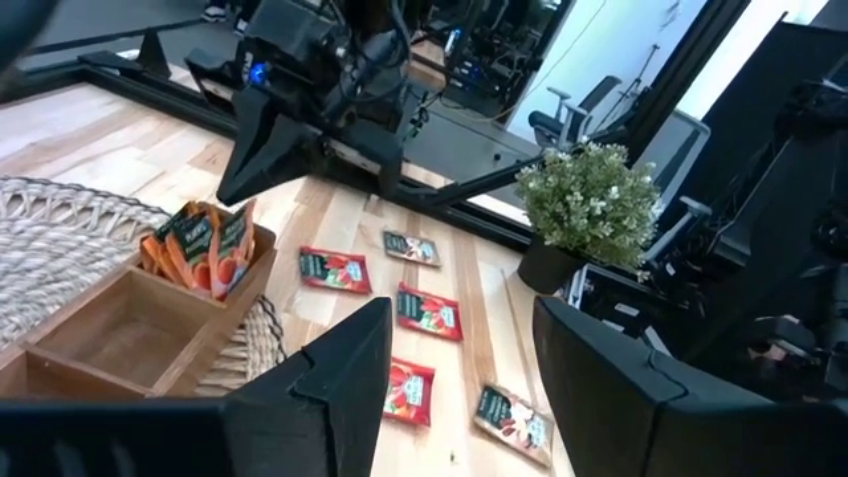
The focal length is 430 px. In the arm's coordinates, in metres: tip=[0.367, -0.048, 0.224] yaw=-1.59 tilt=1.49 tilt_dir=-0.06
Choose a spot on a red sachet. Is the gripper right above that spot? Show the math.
Red sachet: pixel (404, 408)
Spot straight below the gripper: below the image
Offset right in the image: about 0.059 m
Offset up in the image: about 0.170 m
Image right, in the arm's axes = (cos(yaw), sin(yaw)) = (cos(-1.59), sin(-1.59)) = (-0.019, -1.000)
Image up, in the arm's axes = (-sin(yaw), cos(yaw)) = (1.000, -0.019)
Move = offset right * image right + offset up * image up = 0.059 * (-0.019, -1.000) + 0.170 * (1.000, -0.019) = (0.169, -0.062) m
Target = tip + move = (0.367, -0.048) + (0.169, -0.062) = (0.536, -0.110) m
Distance to move = sqrt(0.169^2 + (-0.062)^2) = 0.180 m
Lined up (within 0.02 m)? 0.180 >= 0.02, so no
